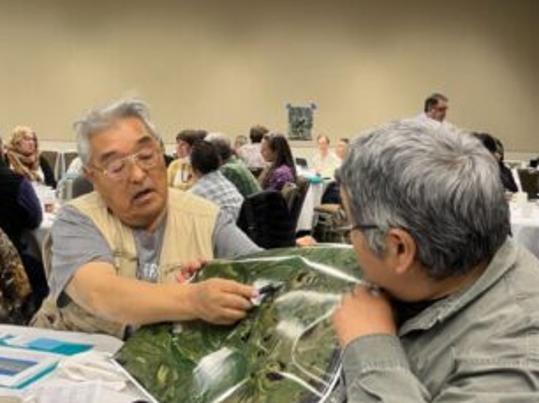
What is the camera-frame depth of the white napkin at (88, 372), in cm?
129.6
